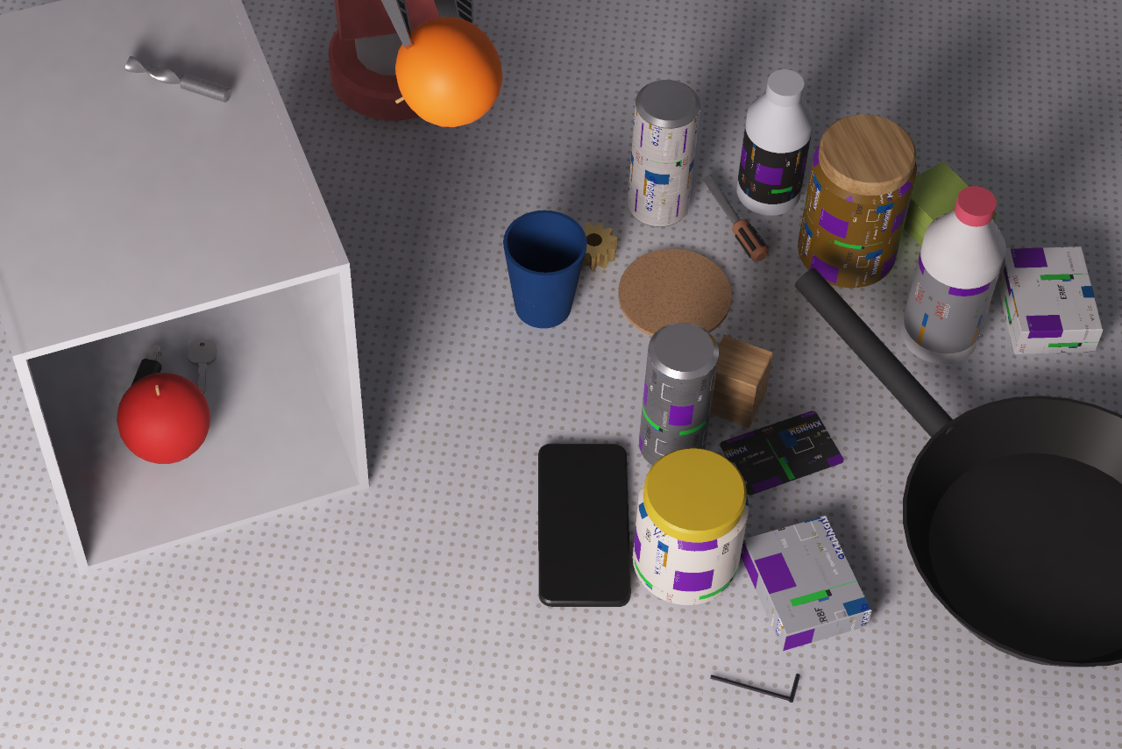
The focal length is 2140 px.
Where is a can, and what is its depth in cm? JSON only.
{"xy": [663, 153], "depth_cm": 175.7}
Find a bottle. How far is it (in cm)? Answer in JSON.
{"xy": [775, 146], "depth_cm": 177.9}
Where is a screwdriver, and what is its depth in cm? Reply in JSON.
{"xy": [739, 224], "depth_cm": 182.3}
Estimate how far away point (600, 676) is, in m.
1.588
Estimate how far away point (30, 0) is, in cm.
197.8
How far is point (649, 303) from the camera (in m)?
1.786
